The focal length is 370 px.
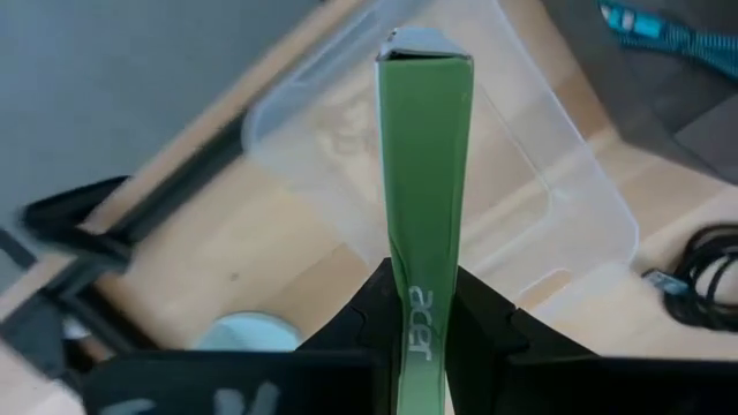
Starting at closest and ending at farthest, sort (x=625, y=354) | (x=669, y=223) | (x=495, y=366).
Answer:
(x=495, y=366) < (x=669, y=223) < (x=625, y=354)

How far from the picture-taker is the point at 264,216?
0.282 metres

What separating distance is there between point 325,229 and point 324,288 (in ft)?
0.163

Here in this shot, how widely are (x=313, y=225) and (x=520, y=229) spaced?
15.9 centimetres

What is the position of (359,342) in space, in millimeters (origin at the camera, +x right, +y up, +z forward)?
(-2, -21, 61)

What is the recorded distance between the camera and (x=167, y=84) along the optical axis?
0.863ft

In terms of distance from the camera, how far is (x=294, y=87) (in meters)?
0.250

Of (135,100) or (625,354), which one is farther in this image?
(625,354)

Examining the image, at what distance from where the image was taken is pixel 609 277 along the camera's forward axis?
11.76 inches

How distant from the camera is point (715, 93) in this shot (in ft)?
0.851

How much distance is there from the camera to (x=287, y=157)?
27.0 cm

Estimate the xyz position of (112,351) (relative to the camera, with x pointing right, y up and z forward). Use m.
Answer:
(-0.211, -0.113, 0.300)

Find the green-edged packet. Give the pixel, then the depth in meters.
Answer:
[426, 183], 0.066 meters

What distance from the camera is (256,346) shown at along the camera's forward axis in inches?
11.84

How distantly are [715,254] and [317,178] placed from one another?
30.9 centimetres

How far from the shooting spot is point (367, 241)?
288 mm

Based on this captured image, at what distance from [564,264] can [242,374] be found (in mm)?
309
